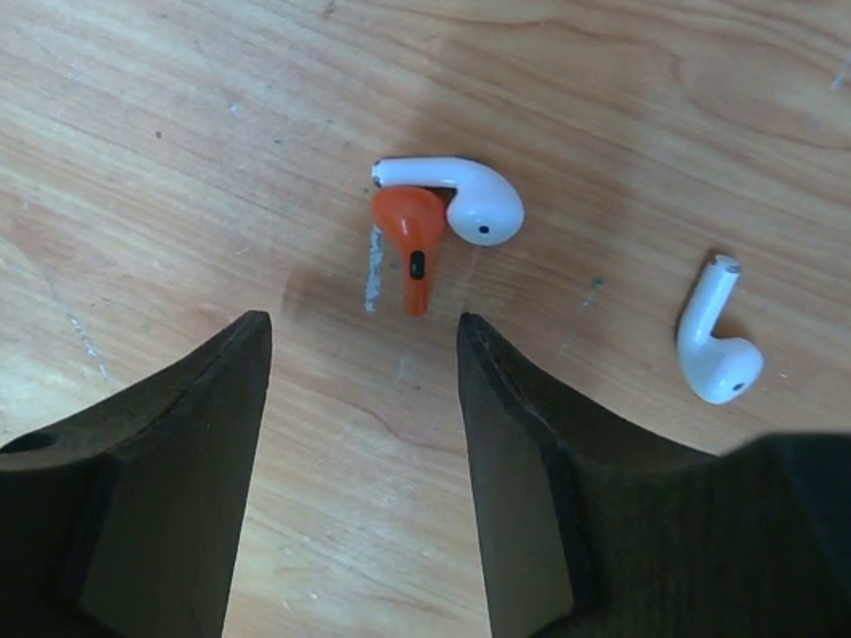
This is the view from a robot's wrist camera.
How far must the end effector move forward until its tips are level with the tiny white earbud at 485,211 (centimeters)? No need to be exact.

That'd be 1cm.

How much left-right adjustment before the fingers are lined up with the tiny white earbud at 485,211 (centimeters)? No need to be exact.

Probably 3cm to the right.

